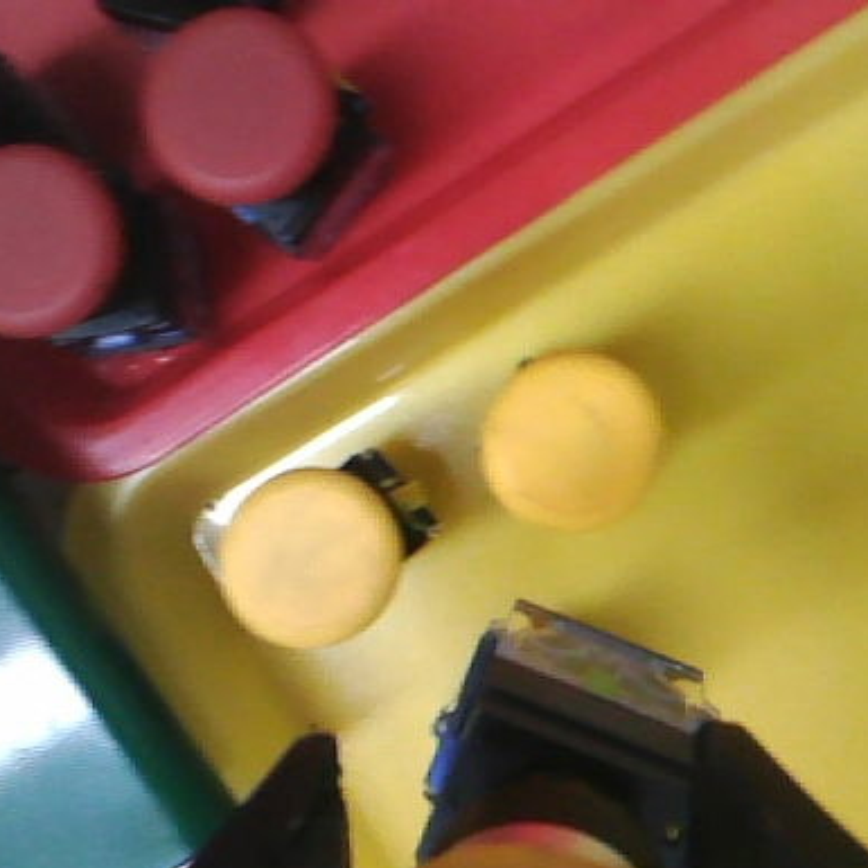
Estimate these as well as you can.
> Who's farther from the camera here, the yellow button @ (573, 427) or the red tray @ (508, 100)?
The red tray.
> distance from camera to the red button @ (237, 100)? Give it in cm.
Approx. 22.4 cm.
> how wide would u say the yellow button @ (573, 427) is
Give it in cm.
Approx. 3.7 cm.
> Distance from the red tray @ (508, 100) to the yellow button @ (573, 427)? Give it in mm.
Approx. 113 mm.
